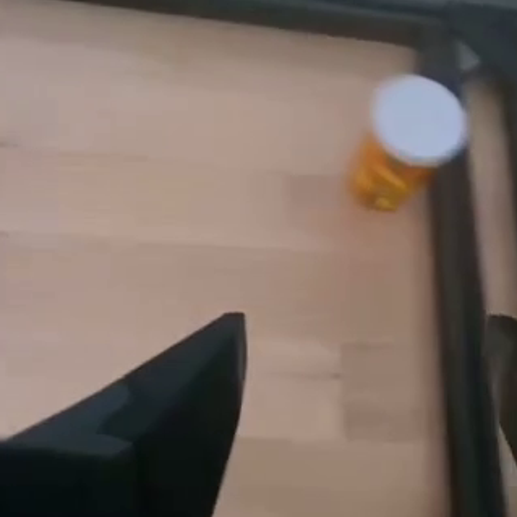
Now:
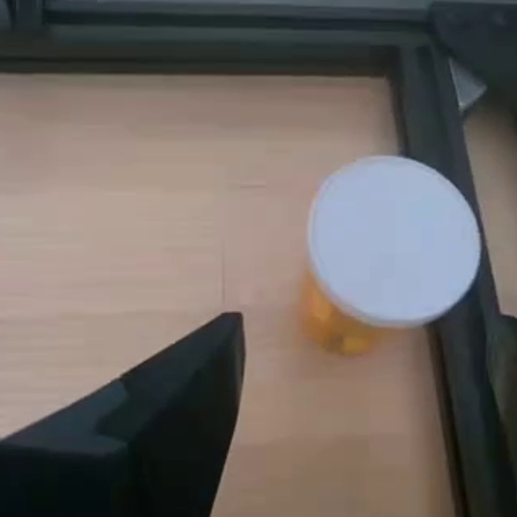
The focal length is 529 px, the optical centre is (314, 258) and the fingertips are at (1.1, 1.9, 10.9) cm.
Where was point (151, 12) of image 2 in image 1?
out of view
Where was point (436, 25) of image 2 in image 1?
[449, 15]
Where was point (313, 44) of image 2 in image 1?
[369, 18]
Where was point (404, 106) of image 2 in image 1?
[423, 66]
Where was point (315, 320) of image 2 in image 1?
[358, 185]
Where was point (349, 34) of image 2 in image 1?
[392, 14]
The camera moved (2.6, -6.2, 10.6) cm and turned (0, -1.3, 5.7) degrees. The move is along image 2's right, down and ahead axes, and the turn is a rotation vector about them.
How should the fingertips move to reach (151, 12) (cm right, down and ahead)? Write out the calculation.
Match in image 1: out of view, so can't triangulate
Depth by eye ≈ 20.0 cm
Right of the camera = (x - centre x) × depth / focal length = (151 - 314) × 20.0 / 529 = -6.2 cm
Down from the camera = (y - centre y) × depth / focal length = (12 - 258) × 20.0 / 529 = -9.3 cm
Offset = (right, down, depth) - fingertips = (-6.2, -9.3, 20.0) - (1.1, 1.9, 10.9) = (-7.3, -11.2, 9.1) cm
Between the fingers? no
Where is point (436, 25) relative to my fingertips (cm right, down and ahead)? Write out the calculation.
Match in image 1: (449, 15)
Lens distortion: small, but the parallax is too slight for a reliable depth
Depth by eye ≈ 21.4 cm
Right of the camera = (x - centre x) × depth / focal length = (436 - 314) × 21.4 / 529 = 4.9 cm
Down from the camera = (y - centre y) × depth / focal length = (25 - 258) × 21.4 / 529 = -9.4 cm
Offset = (right, down, depth) - fingertips = (4.9, -9.4, 21.4) - (1.1, 1.9, 10.9) = (3.8, -11.3, 10.5) cm
Between the fingers? no
